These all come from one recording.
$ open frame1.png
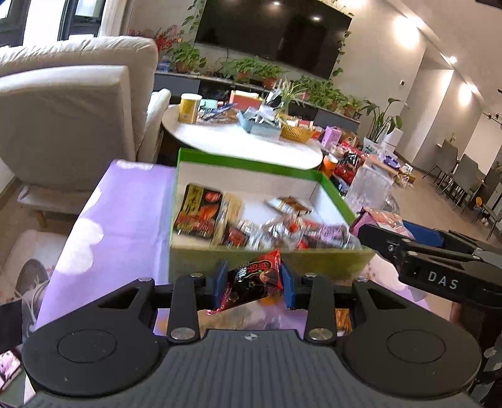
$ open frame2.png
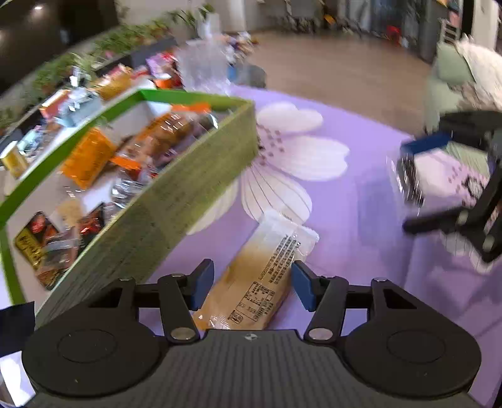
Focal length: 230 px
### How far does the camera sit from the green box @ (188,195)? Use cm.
17.5 cm

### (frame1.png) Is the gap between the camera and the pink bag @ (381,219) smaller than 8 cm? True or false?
False

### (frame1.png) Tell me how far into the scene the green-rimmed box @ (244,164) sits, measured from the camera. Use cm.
40.1 cm

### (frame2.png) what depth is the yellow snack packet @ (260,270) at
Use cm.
16.4 cm

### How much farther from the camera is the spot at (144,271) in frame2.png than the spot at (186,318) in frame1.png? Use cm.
9.3 cm

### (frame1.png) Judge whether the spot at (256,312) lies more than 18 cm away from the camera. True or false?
True

